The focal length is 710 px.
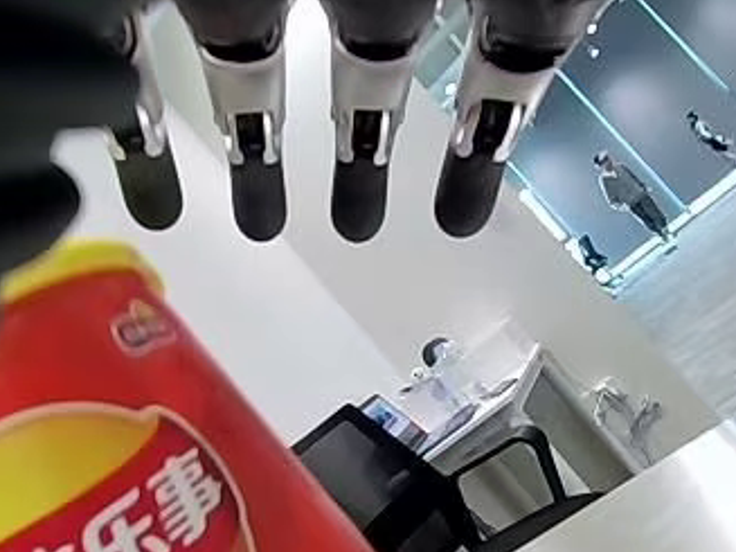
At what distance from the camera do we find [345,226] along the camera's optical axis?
0.20 meters

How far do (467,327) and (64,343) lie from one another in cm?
191.4

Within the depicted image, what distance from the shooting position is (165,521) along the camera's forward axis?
9.5 cm

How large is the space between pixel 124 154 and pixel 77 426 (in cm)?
8.3

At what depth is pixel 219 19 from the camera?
117 millimetres

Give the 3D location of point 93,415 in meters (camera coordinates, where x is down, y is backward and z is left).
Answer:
(0.020, -0.097, 0.039)

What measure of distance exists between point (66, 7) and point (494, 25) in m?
0.08

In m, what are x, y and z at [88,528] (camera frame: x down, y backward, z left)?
(0.035, -0.093, 0.039)

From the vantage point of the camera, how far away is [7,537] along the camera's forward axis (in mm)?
91

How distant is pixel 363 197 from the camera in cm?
18.6

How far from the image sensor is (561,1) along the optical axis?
99mm

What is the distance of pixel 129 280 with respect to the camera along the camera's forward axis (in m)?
0.11

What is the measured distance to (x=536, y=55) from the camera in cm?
13.0

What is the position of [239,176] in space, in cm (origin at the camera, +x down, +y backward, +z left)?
(-2.4, -17.8, 3.2)

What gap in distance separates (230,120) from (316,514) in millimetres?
96

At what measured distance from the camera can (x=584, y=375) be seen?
73.67 inches
